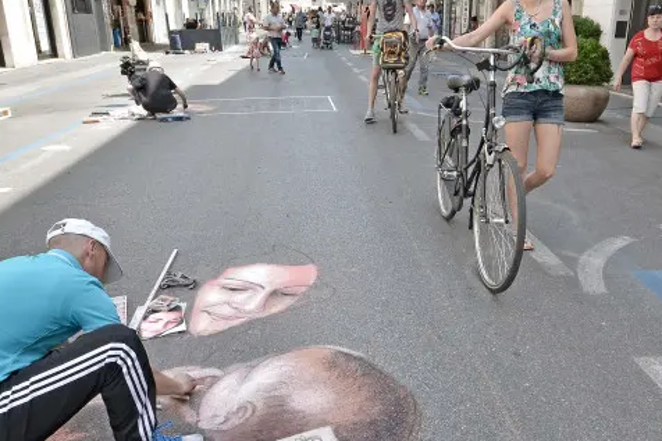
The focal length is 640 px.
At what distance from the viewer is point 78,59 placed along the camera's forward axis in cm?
2713

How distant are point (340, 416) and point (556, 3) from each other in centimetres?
328

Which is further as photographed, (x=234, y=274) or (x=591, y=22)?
(x=591, y=22)

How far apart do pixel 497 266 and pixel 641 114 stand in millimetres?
5597

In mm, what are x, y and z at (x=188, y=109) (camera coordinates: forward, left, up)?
(12444, 2727, 2106)

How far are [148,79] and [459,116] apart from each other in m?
7.67

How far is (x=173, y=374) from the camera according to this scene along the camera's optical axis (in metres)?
3.12

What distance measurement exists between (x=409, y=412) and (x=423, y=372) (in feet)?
1.16

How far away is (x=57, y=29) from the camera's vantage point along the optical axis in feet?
87.0

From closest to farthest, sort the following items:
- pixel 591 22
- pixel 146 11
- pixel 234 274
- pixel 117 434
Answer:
pixel 117 434 → pixel 234 274 → pixel 591 22 → pixel 146 11

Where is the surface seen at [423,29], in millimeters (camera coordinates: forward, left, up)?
(18175, -2598, 5292)

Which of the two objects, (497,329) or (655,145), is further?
(655,145)

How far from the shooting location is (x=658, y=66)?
832 cm

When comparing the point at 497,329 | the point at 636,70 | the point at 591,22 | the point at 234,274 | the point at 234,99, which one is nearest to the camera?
the point at 497,329

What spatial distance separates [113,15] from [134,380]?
3782 cm

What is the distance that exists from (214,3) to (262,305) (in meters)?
66.2

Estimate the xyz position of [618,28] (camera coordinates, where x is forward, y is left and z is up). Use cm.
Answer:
(1439, -641, 425)

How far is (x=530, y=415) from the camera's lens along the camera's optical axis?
2761 mm

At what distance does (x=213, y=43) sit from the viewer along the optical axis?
33248 mm

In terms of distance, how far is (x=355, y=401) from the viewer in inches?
114

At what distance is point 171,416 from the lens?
111 inches

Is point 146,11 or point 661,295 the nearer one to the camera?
point 661,295

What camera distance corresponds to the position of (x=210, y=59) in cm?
2767
